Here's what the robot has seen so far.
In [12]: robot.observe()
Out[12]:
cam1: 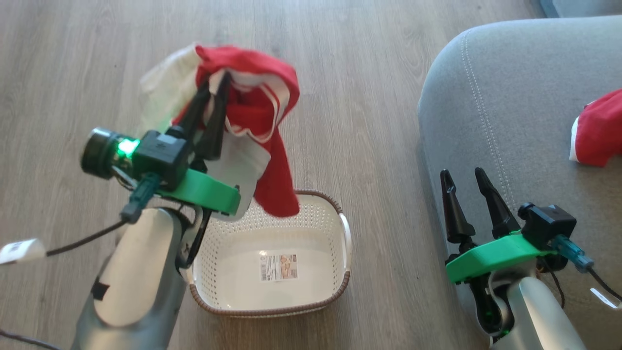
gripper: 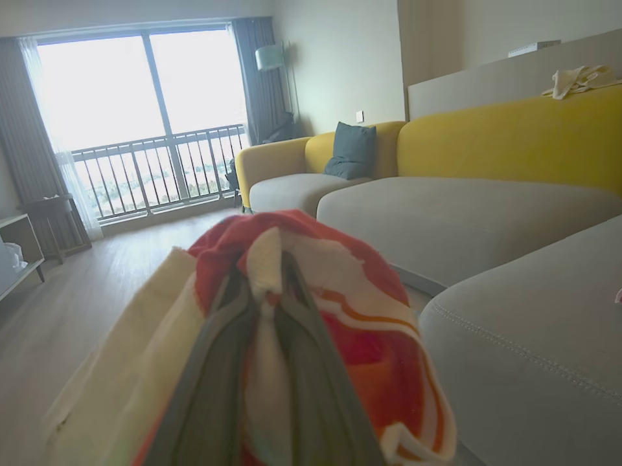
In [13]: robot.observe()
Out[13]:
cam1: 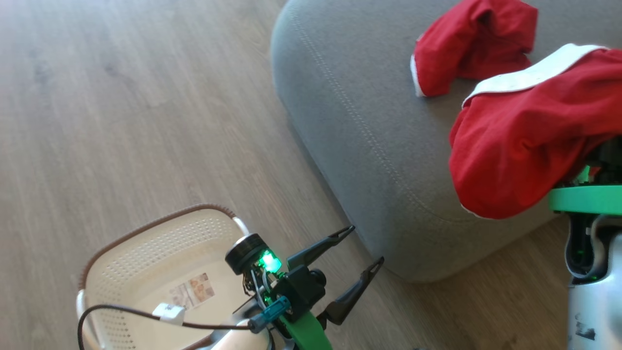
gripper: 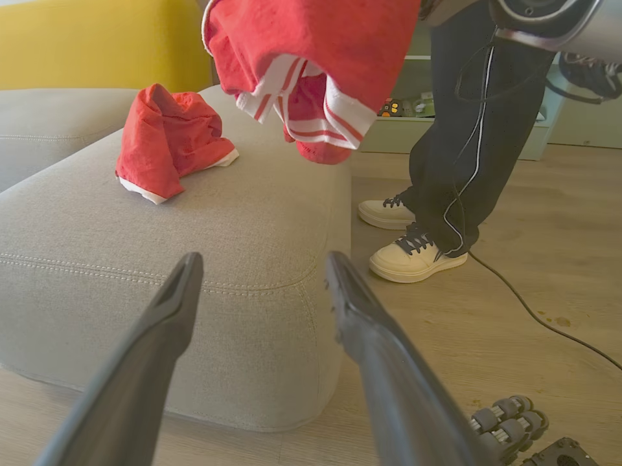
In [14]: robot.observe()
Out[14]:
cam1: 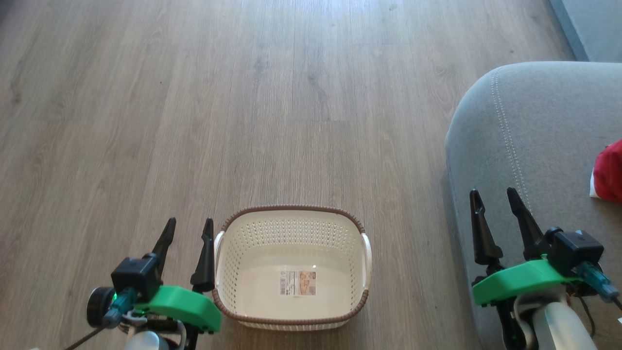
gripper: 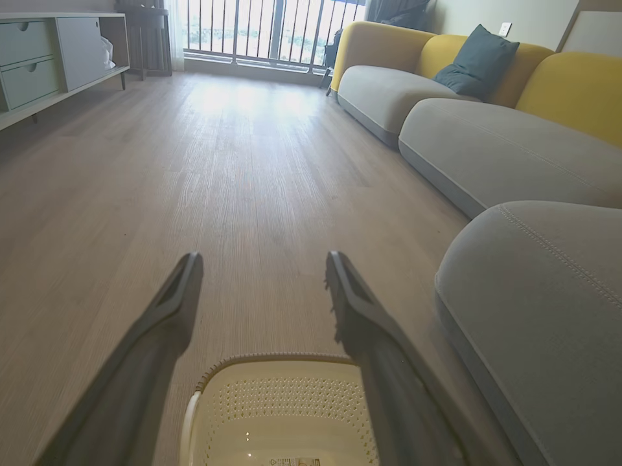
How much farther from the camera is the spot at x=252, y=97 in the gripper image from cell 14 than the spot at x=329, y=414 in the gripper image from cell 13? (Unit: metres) 1.91 m
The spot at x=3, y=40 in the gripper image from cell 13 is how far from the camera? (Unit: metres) 1.02 m
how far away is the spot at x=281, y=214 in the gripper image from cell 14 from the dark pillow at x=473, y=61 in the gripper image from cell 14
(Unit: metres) 1.55 m
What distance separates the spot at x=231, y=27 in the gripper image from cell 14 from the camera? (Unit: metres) 3.08 m
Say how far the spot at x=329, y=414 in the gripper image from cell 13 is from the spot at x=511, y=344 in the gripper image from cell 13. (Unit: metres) 0.43 m
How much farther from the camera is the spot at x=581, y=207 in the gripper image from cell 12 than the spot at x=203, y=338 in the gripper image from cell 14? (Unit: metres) 0.36 m
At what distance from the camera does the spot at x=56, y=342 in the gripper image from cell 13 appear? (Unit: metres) 0.36 m
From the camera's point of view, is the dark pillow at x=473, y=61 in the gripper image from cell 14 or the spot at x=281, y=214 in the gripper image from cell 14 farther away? The dark pillow at x=473, y=61 in the gripper image from cell 14
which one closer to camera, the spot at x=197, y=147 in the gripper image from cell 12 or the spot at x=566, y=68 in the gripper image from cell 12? The spot at x=566, y=68 in the gripper image from cell 12
